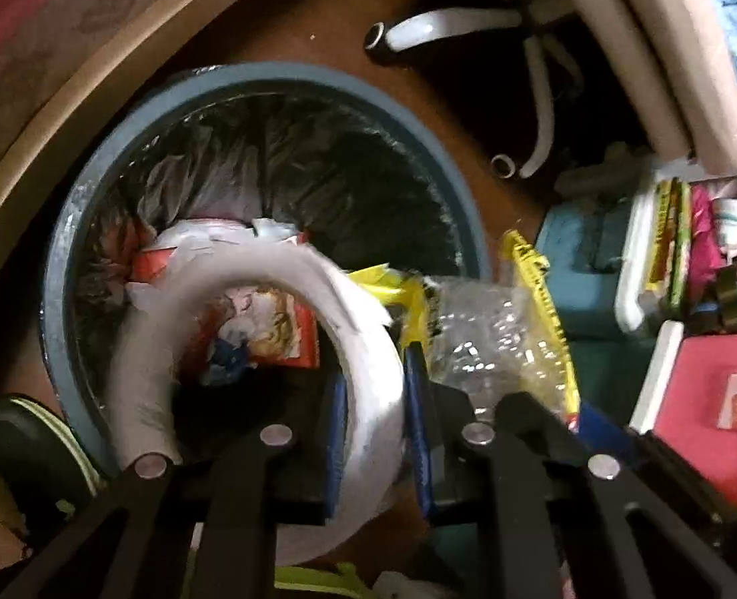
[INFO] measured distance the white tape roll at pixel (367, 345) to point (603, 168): 84.4 cm
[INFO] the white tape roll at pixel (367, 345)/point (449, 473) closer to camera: Point (449, 473)
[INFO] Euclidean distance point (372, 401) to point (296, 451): 2.8 cm
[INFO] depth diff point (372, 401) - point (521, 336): -3.9 cm
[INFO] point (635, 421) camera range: 47.0 cm
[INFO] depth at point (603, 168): 73.0 cm
